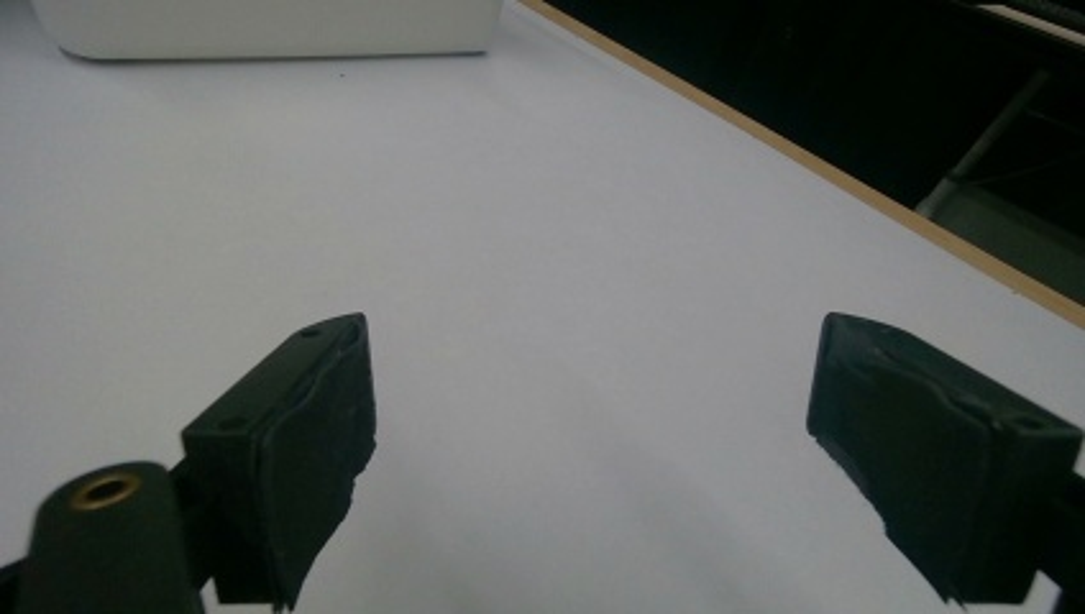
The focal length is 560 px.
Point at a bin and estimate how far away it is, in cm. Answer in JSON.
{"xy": [257, 26], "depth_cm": 30.9}
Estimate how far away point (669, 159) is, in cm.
36.4
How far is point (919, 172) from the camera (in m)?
1.56
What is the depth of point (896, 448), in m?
0.08
